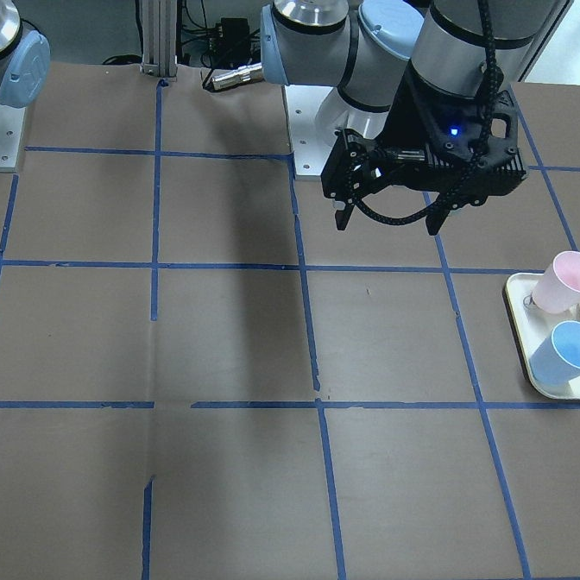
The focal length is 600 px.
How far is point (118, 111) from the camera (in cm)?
114.3
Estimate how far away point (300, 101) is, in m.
1.153
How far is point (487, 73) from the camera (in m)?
0.415
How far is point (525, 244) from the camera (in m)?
1.027
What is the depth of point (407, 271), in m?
0.987
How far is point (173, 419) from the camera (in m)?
0.837
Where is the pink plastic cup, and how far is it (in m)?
(570, 275), 0.942 m
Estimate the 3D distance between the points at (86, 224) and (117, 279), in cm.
12.1
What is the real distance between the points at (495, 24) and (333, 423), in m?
0.572
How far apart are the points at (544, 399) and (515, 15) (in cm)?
65.4
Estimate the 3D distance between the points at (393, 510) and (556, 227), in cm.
60.3
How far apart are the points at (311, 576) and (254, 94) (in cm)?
86.4
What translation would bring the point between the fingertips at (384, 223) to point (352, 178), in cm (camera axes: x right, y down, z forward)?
-4.2, -3.7, -3.9
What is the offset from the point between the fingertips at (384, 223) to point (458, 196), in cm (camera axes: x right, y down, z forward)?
5.3, -1.8, -4.9
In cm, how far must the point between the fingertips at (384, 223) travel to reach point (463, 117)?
17.0
